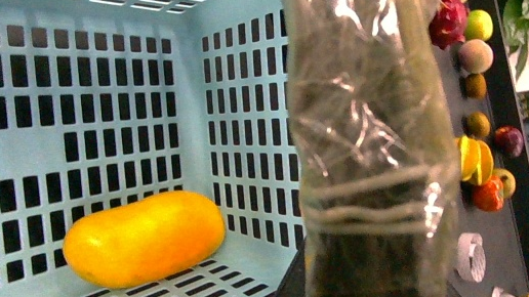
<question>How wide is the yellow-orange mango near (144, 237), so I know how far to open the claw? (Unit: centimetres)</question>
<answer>approx. 5.9 centimetres</answer>
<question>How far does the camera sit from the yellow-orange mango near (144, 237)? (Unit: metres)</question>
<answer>approx. 0.282 metres</answer>
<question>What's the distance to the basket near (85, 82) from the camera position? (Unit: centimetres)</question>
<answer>approx. 29.9 centimetres</answer>
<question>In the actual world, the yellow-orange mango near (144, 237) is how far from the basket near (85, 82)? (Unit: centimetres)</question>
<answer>approx. 12.1 centimetres</answer>
